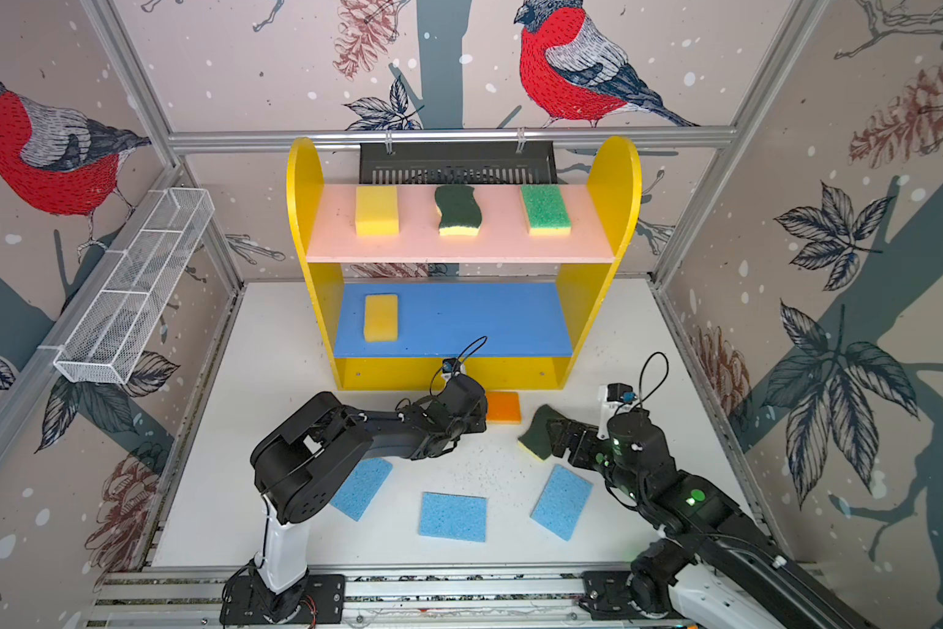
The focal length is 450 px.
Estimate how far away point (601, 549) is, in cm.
80.7
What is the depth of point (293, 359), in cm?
107.4
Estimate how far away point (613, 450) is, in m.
0.615
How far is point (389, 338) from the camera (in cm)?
93.3
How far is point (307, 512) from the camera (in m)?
0.494
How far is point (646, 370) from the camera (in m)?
0.571
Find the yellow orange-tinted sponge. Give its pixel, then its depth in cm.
(380, 310), 94.6 cm
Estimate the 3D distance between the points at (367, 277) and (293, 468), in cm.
82.1
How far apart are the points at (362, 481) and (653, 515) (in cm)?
51.4
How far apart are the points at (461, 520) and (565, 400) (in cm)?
35.7
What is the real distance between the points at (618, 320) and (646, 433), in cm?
62.4
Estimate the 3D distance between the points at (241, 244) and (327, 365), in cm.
48.0
